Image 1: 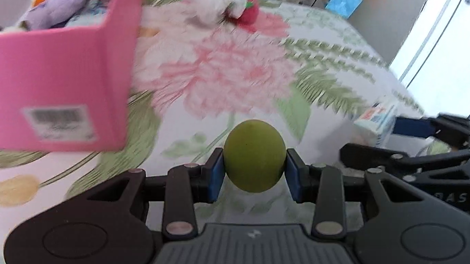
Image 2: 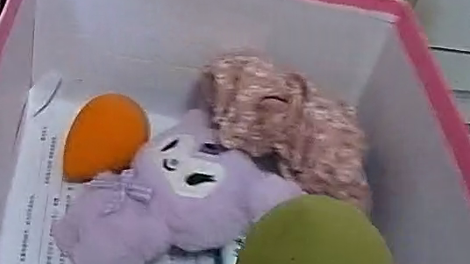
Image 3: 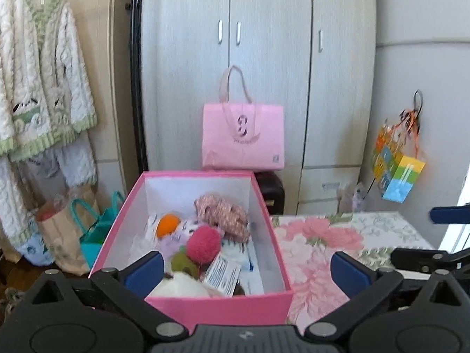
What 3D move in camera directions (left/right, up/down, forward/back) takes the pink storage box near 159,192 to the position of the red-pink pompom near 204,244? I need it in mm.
right 103 millimetres / down 73 millimetres / back 114 millimetres

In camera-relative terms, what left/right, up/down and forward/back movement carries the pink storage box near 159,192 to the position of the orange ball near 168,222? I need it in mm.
right 26 millimetres / down 53 millimetres / back 25 millimetres

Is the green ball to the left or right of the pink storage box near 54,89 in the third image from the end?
right

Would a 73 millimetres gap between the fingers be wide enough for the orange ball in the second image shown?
yes

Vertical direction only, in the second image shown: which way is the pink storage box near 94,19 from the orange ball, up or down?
up

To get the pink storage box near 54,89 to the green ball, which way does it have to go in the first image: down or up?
down

